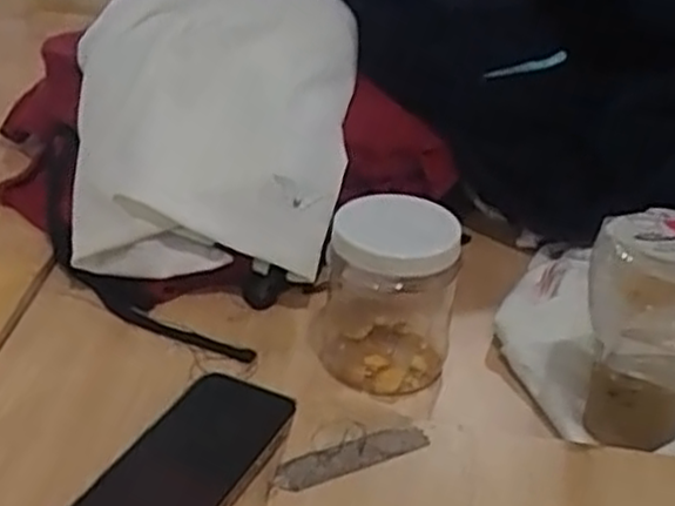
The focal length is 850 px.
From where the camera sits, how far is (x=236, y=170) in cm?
68.9

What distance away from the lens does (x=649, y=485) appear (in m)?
0.51

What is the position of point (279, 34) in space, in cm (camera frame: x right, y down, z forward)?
(-5.6, -21.3, 83.9)

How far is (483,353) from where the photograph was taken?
691mm

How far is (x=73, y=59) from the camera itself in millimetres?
797

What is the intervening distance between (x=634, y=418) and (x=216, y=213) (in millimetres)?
350

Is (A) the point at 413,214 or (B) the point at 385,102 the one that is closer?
(A) the point at 413,214

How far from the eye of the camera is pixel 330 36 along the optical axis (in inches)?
32.72

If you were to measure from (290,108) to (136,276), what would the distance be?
188 millimetres

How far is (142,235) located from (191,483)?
9.02 inches

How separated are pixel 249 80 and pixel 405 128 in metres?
0.17

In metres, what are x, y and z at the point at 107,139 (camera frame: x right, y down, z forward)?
(-0.187, -0.093, 0.716)

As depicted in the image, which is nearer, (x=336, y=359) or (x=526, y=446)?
(x=526, y=446)

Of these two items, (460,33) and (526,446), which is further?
(460,33)

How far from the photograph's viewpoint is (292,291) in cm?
73.7

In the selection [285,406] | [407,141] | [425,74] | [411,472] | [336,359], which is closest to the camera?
[411,472]

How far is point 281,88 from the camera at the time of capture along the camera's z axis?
73.9cm

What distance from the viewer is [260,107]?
706 millimetres

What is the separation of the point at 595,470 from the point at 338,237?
8.93 inches

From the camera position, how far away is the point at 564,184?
0.80 m

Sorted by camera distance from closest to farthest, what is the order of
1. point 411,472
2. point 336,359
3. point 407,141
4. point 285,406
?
point 411,472
point 285,406
point 336,359
point 407,141

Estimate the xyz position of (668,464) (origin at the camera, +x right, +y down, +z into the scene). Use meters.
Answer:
(0.208, 0.133, 0.523)

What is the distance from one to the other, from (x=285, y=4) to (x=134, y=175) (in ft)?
0.99
